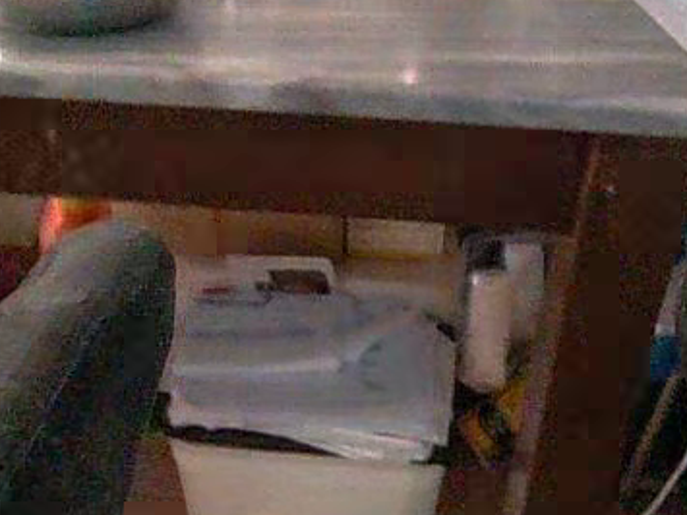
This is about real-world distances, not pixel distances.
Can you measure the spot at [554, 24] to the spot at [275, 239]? 56.9 centimetres.
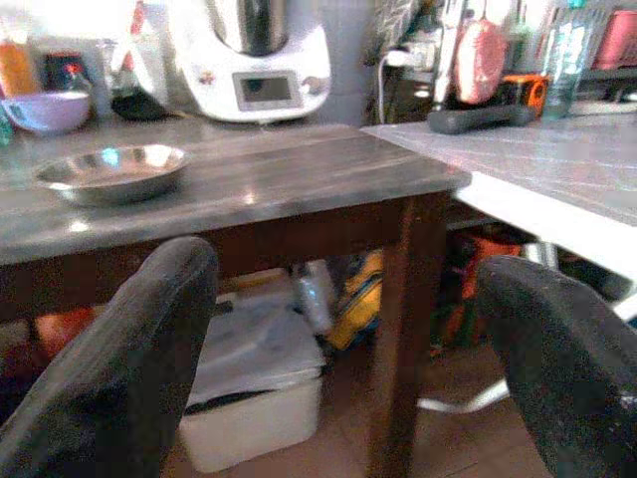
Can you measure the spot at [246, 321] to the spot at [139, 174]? 53.4 centimetres.
